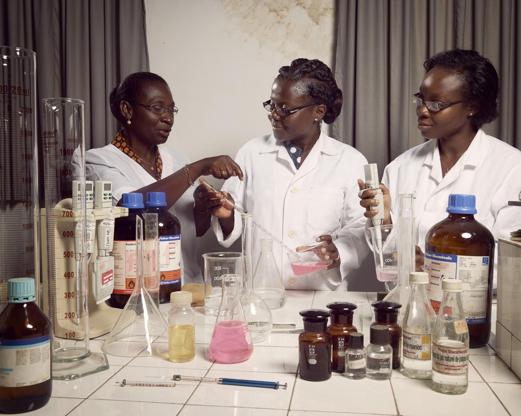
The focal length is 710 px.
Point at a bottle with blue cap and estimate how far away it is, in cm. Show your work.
Location: (462, 263)
Edge pixels: (451, 193), (477, 347)
Size in the image = √((477 - 451)² + (347 - 193)²) = 156 px
Real size ≈ 30.6 cm
Depth = focal length · real size / size in the image = 710 · 30.6 / 156 = 139.3 cm
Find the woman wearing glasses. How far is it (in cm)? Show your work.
Location: (298, 180)
Edge pixels: (295, 60), (301, 288)
Size in the image = √((301 - 295)² + (288 - 60)²) = 228 px
Real size ≈ 74.0 cm
Depth = focal length · real size / size in the image = 710 · 74.0 / 228 = 230.4 cm
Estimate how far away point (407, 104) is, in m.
2.61
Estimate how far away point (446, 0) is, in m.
2.55
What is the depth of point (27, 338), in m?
1.14
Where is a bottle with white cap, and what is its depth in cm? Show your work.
Location: (450, 342)
Edge pixels: (450, 393), (451, 279)
Size in the image = √((451 - 450)² + (393 - 279)²) = 114 px
Real size ≈ 19.5 cm
Depth = focal length · real size / size in the image = 710 · 19.5 / 114 = 121.4 cm
